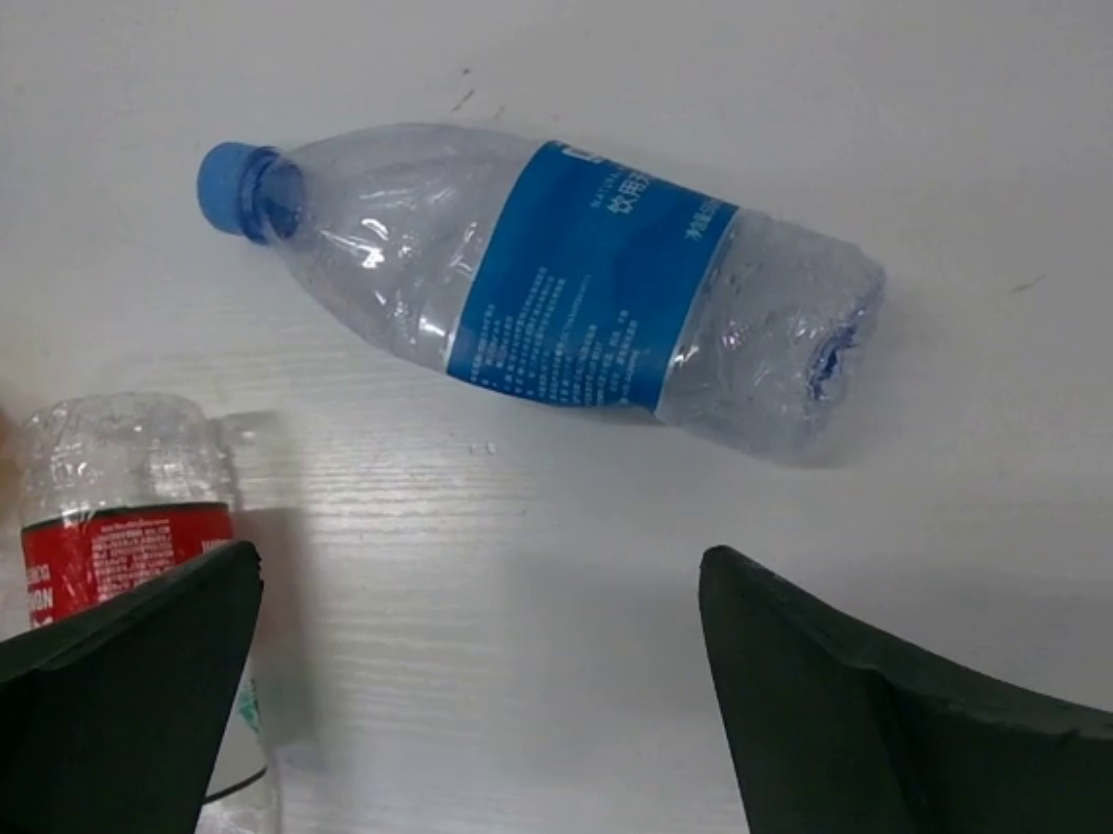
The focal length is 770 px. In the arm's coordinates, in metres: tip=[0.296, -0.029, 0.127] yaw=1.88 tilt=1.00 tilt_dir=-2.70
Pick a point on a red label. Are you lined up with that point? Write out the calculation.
Red label: pixel (82, 557)
Where the gripper would land if it went straight down: (553, 557)
Gap right in the image ≈ -0.129 m
Gap up in the image ≈ -0.001 m
Image right, in the arm's axes = (cos(yaw), sin(yaw)) = (cos(1.88), sin(1.88)) = (-0.304, 0.953)
Image up, in the arm's axes = (-sin(yaw), cos(yaw)) = (-0.953, -0.304)
Move = gap right × image right + gap up × image up = -0.129 × (-0.304, 0.953) + (-0.001) × (-0.953, -0.304) = (0.040, -0.123) m
Target = tip + move = (0.296, -0.029) + (0.040, -0.123) = (0.336, -0.152) m
Length of the move = √(0.040² + (-0.123)²) = 0.129 m
Lined up (within 0.02 m)? 0.129 ≥ 0.02, so no
